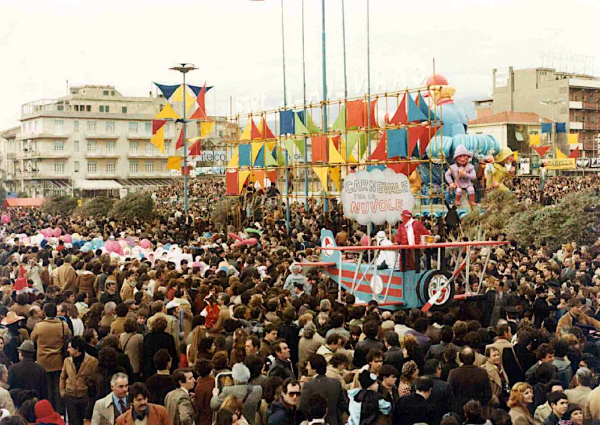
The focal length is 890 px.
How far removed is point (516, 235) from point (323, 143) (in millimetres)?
7398

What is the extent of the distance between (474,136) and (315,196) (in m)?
9.67

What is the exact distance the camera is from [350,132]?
86.4 feet

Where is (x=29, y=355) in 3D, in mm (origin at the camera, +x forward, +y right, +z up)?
(8680, -2646, -1398)

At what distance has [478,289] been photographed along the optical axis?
13164 mm

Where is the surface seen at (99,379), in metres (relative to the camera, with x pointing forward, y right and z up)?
(8.02, -1.81, -1.51)

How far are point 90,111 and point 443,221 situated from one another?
20100 mm

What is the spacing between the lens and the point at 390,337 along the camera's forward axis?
8.36 metres

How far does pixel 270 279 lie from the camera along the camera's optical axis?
518 inches

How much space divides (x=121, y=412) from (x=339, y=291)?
259 inches

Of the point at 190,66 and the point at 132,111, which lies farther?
the point at 132,111

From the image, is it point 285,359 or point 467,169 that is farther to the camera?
point 467,169

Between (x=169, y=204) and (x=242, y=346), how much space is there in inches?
1081

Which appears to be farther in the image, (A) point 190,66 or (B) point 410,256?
(A) point 190,66

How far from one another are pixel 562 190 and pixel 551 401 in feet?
94.6

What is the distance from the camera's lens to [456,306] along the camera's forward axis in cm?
1217

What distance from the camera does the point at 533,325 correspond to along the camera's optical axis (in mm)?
10500

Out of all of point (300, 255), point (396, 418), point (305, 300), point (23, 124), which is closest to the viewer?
point (396, 418)

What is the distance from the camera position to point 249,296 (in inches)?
425

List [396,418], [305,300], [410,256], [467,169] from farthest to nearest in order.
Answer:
1. [467,169]
2. [410,256]
3. [305,300]
4. [396,418]

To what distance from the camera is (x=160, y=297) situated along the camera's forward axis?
1092cm

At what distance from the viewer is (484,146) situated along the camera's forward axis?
34094 mm

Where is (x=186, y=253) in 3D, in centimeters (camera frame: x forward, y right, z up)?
(1752, -225, -82)
